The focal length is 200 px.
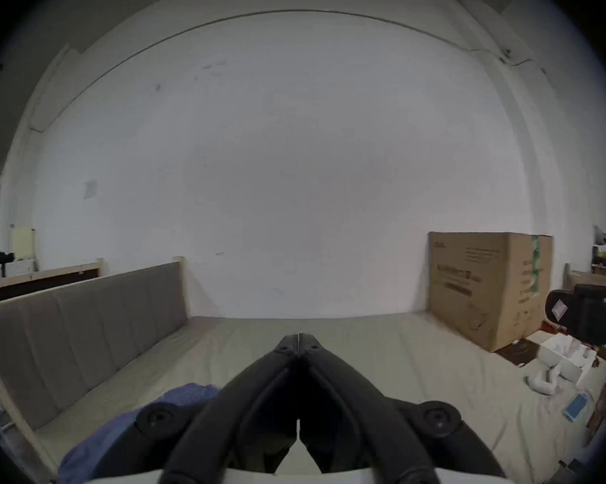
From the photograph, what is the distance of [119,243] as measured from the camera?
3.504 feet

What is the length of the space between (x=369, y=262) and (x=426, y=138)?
938 mm

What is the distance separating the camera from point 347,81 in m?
1.07

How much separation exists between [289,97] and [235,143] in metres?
0.45

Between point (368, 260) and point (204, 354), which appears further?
point (368, 260)

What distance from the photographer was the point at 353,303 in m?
1.10

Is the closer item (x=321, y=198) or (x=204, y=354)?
(x=204, y=354)

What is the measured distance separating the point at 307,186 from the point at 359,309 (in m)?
0.76

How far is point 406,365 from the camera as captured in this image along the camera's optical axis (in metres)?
0.57

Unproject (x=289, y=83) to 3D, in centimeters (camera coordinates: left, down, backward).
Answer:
(8.2, -104.9, -106.8)

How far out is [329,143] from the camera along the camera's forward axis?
1.08m

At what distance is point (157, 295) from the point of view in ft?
2.61

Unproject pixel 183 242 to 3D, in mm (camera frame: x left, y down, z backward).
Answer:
(722, -5, -1087)

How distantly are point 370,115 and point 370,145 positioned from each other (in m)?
0.22

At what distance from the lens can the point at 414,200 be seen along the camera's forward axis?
3.602 ft

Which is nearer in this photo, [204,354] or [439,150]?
[204,354]

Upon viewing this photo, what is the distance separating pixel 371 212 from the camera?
109.8 cm

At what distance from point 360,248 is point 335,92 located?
101.2 cm

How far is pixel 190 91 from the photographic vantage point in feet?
3.45

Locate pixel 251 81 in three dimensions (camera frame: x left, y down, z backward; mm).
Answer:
(338, -1099, -1062)

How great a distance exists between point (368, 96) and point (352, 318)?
1.41 m
